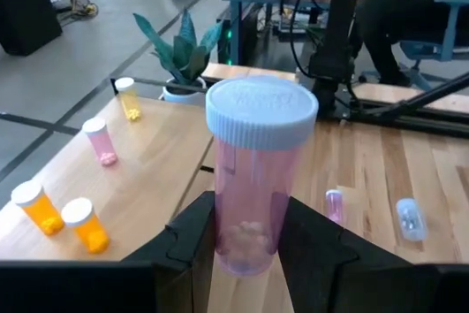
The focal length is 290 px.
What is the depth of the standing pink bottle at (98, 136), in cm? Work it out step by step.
Physical span ≈ 6.6 cm
Edge pixels: (90, 119), (112, 164)
Span in the image = sqrt((112 - 90)^2 + (164 - 119)^2) = 50 px
Depth = focal length * physical span / span in the image = 290 * 6.6 / 50 = 38.3 cm
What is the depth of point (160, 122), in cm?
44.0
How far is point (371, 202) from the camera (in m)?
0.506
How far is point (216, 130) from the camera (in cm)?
7.2
